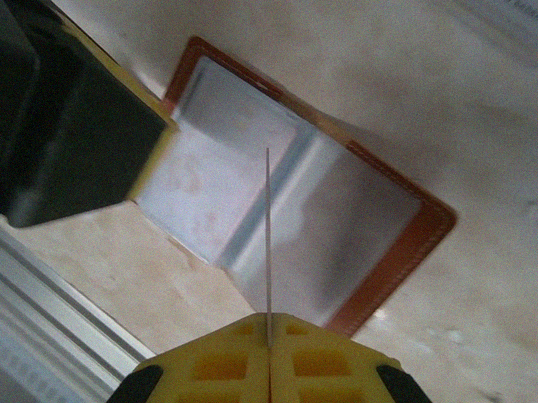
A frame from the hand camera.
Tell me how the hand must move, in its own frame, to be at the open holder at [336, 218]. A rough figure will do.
3 centimeters right, 0 centimeters up, 7 centimeters forward.

